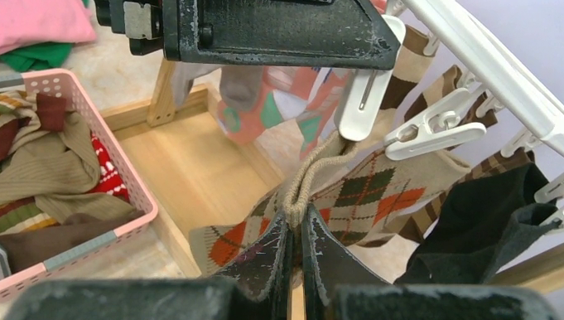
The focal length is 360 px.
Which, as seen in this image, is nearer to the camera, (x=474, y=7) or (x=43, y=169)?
(x=43, y=169)

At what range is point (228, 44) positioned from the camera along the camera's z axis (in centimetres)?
12.2

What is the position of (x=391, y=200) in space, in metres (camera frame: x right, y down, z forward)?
(0.072, 0.026, 0.230)

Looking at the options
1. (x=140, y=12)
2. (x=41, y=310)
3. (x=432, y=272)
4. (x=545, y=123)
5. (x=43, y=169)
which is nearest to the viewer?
(x=41, y=310)

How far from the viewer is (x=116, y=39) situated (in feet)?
2.56

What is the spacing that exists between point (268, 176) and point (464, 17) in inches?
23.01

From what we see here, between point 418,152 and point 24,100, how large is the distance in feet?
1.89

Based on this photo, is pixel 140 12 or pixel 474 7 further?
pixel 474 7

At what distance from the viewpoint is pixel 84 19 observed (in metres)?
0.72

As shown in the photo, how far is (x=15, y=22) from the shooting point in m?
0.62

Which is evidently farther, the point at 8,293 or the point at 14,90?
the point at 14,90

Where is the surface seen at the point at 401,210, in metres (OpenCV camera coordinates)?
(0.082, 0.035, 0.242)

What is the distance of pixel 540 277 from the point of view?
0.29m

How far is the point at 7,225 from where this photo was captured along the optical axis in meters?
0.48

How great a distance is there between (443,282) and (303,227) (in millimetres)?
287

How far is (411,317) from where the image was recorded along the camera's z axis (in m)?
0.03

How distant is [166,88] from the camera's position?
2.031 feet

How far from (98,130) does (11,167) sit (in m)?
0.12

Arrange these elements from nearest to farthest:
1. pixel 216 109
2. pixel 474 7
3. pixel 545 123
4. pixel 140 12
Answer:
pixel 140 12
pixel 545 123
pixel 474 7
pixel 216 109

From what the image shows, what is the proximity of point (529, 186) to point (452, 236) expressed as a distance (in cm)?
9.4

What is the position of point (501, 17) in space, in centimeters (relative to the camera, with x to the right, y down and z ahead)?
(35.5, -23.0, 55.0)

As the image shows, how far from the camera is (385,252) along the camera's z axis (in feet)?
2.38

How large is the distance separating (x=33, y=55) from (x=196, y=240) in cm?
59.7
